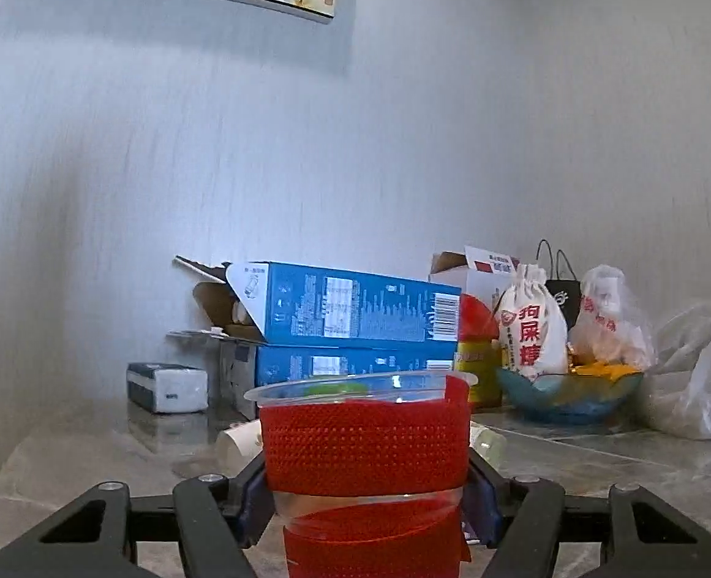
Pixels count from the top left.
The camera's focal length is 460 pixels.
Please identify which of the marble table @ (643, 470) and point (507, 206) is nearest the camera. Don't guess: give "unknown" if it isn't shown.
the marble table @ (643, 470)
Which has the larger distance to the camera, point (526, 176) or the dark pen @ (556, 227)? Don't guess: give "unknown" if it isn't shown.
unknown
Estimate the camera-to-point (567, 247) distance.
111.1 centimeters
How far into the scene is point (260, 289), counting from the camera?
54.6 centimeters
